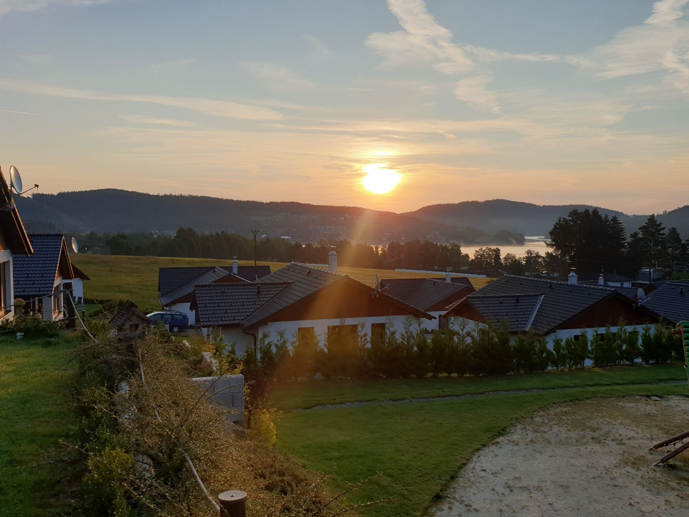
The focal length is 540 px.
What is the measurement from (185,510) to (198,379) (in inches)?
158

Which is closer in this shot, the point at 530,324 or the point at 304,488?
the point at 304,488

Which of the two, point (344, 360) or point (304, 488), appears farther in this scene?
point (344, 360)

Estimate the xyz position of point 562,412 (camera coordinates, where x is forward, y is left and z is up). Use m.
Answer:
(11.47, -4.68, -3.31)

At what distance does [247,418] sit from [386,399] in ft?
16.8

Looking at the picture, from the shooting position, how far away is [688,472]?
319 inches

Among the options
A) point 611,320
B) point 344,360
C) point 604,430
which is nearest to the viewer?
point 604,430

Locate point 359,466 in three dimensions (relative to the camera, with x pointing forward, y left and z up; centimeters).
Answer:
(799, -23, -308)

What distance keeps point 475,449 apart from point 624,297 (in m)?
17.9

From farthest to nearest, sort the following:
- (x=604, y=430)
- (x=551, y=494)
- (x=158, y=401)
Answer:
(x=604, y=430)
(x=551, y=494)
(x=158, y=401)

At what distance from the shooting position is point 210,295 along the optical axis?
75.8ft

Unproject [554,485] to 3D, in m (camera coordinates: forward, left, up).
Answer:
(7.55, -2.97, -3.21)

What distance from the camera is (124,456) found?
4921mm

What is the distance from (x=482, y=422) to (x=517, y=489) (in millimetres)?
3184

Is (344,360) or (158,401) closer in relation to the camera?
(158,401)

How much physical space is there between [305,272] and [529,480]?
703 inches

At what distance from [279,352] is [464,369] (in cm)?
561

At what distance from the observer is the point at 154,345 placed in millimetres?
8800

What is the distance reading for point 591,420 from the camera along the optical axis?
35.6 feet

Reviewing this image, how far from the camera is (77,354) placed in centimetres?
982

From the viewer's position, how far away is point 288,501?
5.27 meters

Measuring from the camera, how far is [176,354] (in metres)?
11.5

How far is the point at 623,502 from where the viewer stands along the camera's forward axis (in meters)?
7.00
